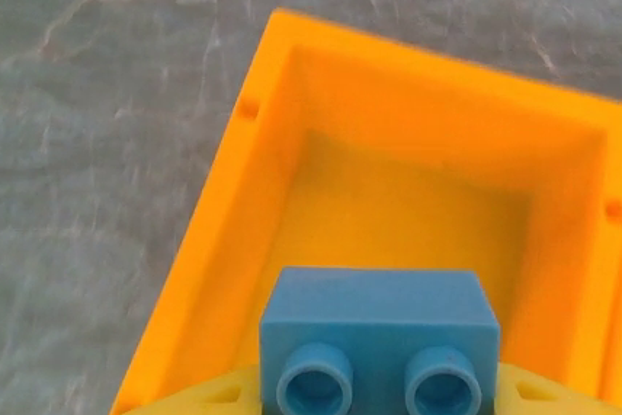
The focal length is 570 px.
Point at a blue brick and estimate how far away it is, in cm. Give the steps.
Position in the image: (378, 337)
Edge pixels: (262, 400), (494, 400)
Size in the image = 494 − 262 = 232 px
Actual size ≈ 2.9 cm
Depth = focal length × actual size / size in the image = 570 × 2.9 / 232 = 7.1 cm
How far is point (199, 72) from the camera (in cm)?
25.8
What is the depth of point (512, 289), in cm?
23.1
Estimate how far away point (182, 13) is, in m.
0.27
